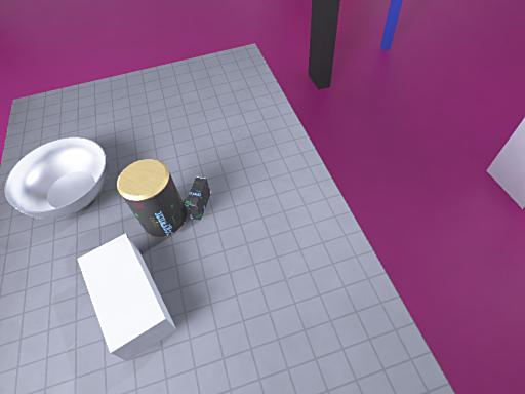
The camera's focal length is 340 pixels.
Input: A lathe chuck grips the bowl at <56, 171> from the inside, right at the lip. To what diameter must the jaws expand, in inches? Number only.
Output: 6.2
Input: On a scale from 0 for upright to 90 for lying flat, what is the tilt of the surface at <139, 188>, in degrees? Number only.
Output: 90
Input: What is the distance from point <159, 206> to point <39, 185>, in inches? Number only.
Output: 11.1
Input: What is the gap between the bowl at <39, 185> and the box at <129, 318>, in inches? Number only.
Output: 3.9
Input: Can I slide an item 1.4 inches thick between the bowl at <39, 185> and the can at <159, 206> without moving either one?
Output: Yes.
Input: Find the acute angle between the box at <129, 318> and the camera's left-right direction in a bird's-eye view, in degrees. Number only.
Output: 57
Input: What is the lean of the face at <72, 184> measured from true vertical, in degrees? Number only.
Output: 90
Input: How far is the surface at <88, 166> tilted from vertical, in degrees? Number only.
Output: 61
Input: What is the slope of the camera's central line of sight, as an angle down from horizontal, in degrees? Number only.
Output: 54
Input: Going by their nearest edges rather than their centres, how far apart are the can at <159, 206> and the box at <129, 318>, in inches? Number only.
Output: 1.1
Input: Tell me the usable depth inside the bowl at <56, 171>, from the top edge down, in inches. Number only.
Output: 2.0
